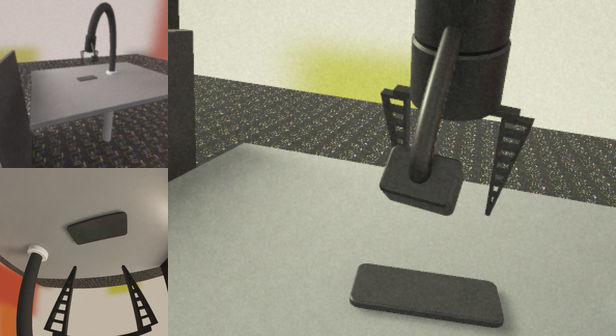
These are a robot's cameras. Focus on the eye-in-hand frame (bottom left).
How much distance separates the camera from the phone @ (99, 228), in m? Approximately 0.195 meters.
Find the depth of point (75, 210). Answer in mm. I'd say 167 millimeters.
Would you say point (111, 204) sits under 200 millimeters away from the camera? Yes
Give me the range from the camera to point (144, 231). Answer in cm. About 19.3 centimeters.
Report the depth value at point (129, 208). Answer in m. It's about 0.147 meters away.
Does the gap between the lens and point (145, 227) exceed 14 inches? No
